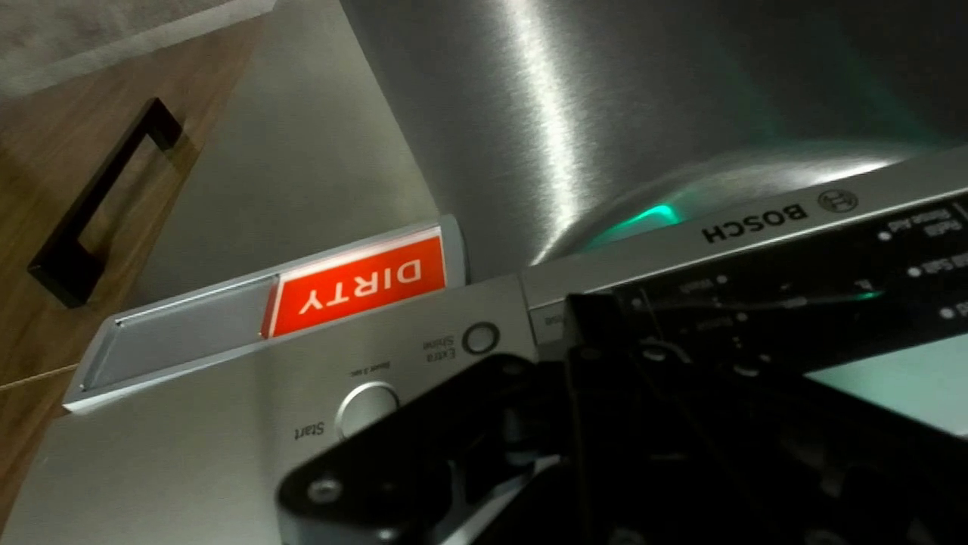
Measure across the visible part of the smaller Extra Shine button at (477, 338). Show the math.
Real span ≈ 1.3 cm
Edges: (462, 338), (499, 338)
Span in the image = 499 - 462 = 37 px
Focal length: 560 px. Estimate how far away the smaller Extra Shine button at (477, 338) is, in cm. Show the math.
Depth = focal length * real span / span in the image = 560 * 1.3 / 37 = 19.7 cm
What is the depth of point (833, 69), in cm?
27.2
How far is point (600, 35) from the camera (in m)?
0.364
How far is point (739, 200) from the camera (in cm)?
22.5
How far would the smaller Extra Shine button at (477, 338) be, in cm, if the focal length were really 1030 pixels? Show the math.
Depth = focal length * real span / span in the image = 1030 * 1.3 / 37 = 36.2 cm
